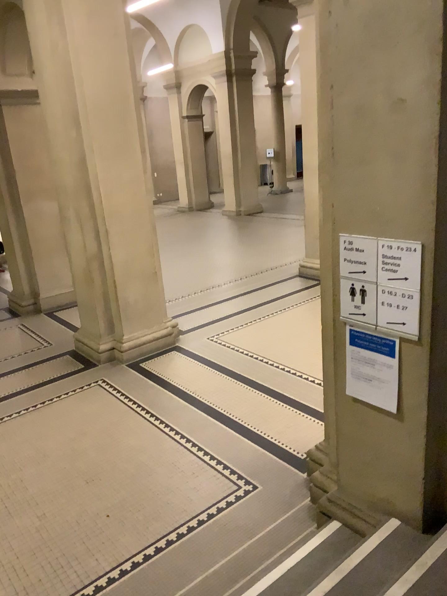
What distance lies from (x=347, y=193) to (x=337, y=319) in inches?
26.1

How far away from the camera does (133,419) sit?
174 inches

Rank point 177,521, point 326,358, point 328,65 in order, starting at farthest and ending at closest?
1. point 177,521
2. point 326,358
3. point 328,65

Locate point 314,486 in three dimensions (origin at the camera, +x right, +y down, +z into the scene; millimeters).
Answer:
(574, 1220, 3084)

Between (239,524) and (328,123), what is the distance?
2420 mm

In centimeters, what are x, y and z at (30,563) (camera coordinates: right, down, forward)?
(-114, 162, 293)

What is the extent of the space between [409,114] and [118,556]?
282cm

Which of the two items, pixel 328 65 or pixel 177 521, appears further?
pixel 177 521

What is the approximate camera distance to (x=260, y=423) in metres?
4.20

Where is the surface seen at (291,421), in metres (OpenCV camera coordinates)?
(0.58, 1.11, 4.20)

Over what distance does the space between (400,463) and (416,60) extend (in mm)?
1869

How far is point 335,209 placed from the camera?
242cm

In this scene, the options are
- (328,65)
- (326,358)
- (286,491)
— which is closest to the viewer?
(328,65)

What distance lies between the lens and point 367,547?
2.46 meters

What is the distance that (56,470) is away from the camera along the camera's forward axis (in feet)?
12.4

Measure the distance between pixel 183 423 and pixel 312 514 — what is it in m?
1.51

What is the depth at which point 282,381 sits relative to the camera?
4898 millimetres

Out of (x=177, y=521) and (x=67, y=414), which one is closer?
(x=177, y=521)

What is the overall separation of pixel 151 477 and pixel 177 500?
0.33m

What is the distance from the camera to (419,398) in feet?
7.59

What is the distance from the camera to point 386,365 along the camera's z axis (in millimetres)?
2414

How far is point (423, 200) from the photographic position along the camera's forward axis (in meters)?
2.06

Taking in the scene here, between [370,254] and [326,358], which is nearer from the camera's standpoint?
[370,254]
